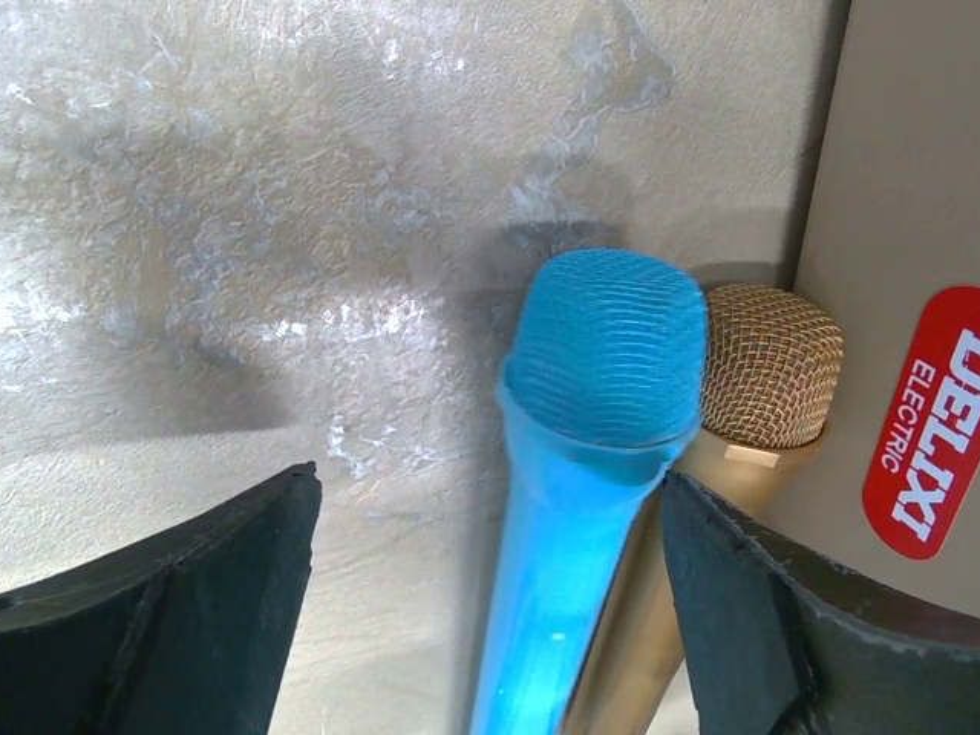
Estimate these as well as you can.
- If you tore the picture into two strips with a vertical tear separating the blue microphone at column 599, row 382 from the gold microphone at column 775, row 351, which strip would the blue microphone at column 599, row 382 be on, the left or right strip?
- Left
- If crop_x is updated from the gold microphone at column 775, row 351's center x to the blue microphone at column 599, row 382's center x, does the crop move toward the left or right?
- Left
